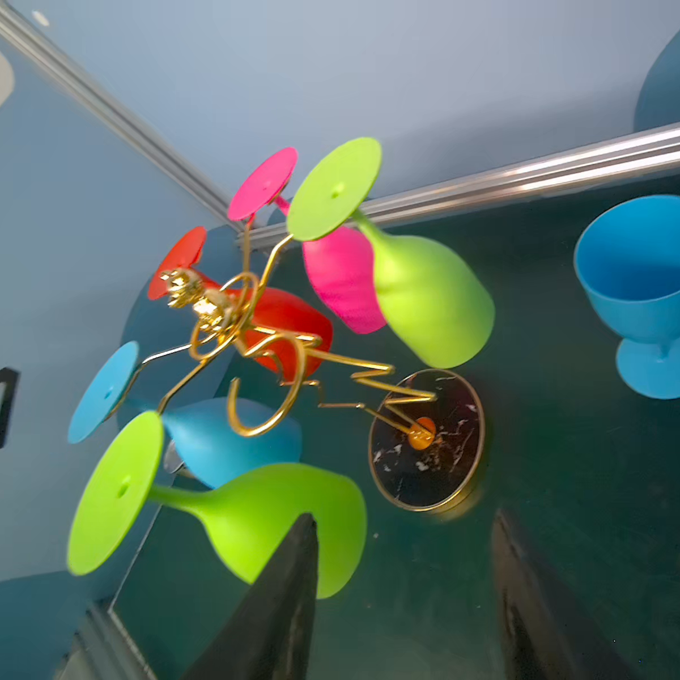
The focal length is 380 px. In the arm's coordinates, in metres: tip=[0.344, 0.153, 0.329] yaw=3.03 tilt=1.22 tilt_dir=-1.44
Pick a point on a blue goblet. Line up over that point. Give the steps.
Blue goblet: pixel (649, 249)
Going straight down, the gripper lands at: (608, 603)
Gap right in the image ≈ 0.117 m
Gap up in the image ≈ 0.204 m
Image right, in the arm's axes = (cos(yaw), sin(yaw)) = (cos(3.03), sin(3.03)) = (-0.994, 0.111)
Image up, in the arm's axes = (-sin(yaw), cos(yaw)) = (-0.111, -0.994)
Move = gap right × image right + gap up × image up = 0.117 × (-0.994, 0.111) + 0.204 × (-0.111, -0.994) = (-0.139, -0.190) m
Goal = tip + move = (0.344, 0.153) + (-0.139, -0.190) = (0.205, -0.037) m
Distance to move = √((-0.139)² + (-0.190)²) = 0.235 m
Lined up before the move (within 0.02 m)? 0.235 ≥ 0.02, so no
